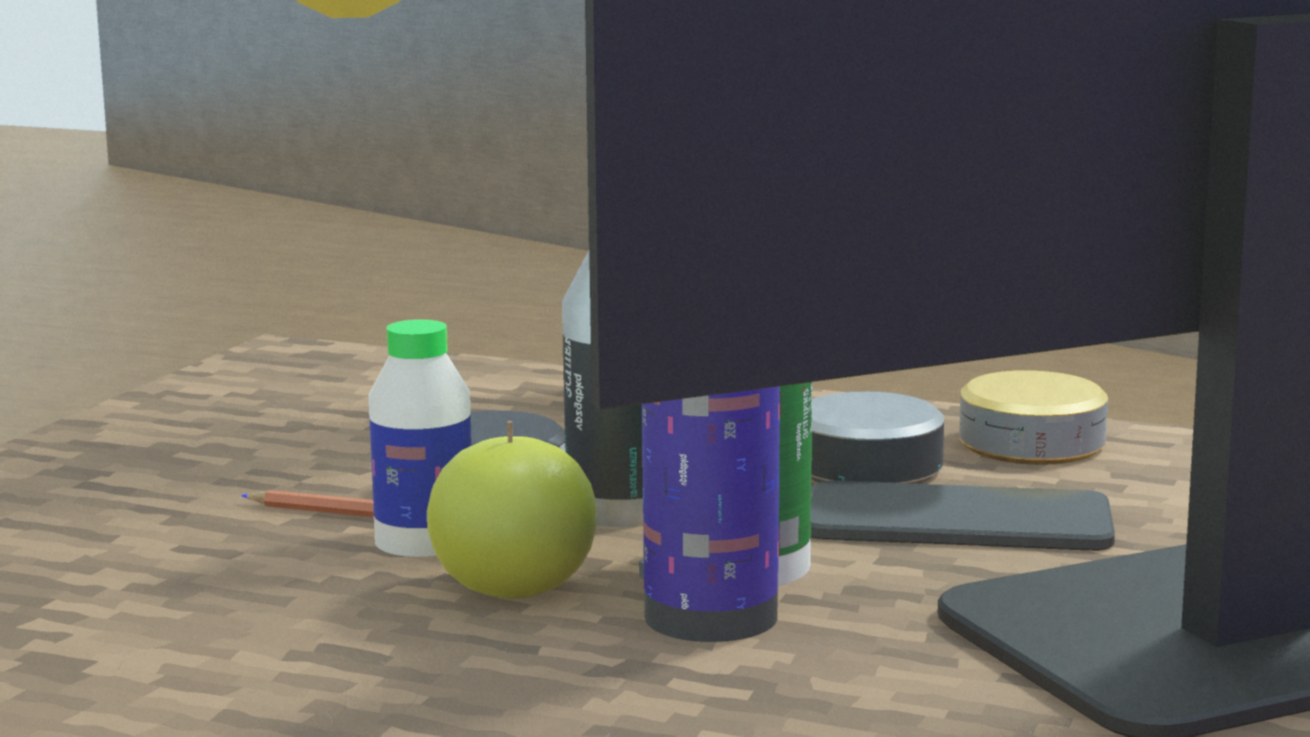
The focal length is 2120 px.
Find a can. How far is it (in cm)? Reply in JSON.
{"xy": [1033, 417], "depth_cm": 120.1}
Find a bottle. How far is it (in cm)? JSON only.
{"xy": [414, 432], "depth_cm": 105.7}
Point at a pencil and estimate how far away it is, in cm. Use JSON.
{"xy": [313, 502], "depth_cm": 113.9}
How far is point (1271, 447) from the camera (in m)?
0.911
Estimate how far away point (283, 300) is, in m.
4.430
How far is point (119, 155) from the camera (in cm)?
607.2
